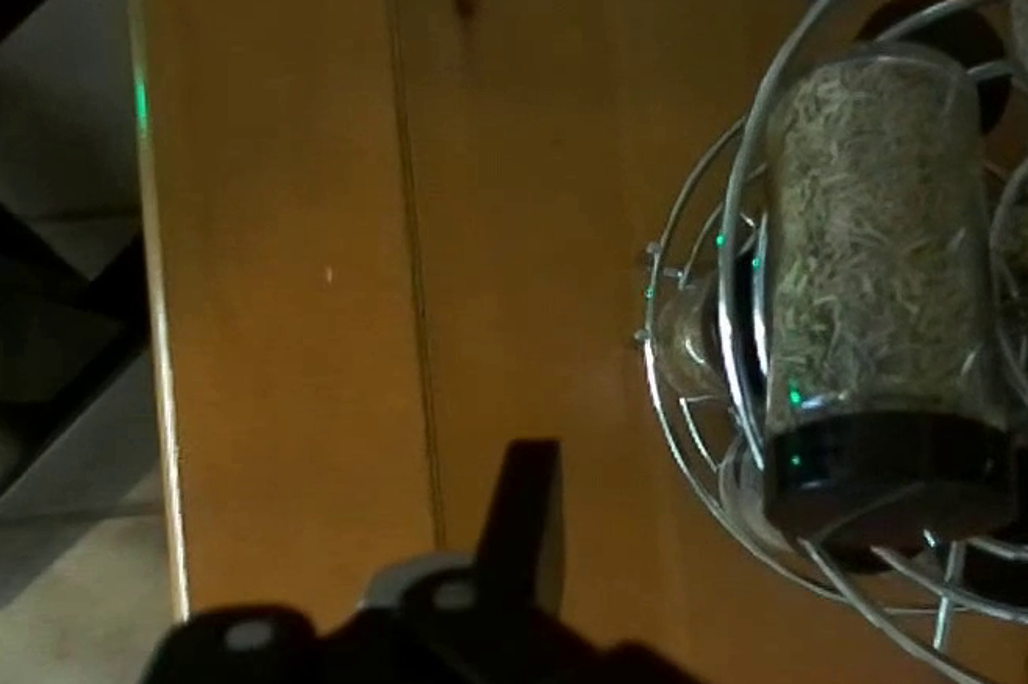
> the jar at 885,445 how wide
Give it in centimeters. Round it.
4
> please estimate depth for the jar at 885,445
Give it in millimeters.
192
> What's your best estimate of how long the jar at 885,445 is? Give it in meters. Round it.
0.10
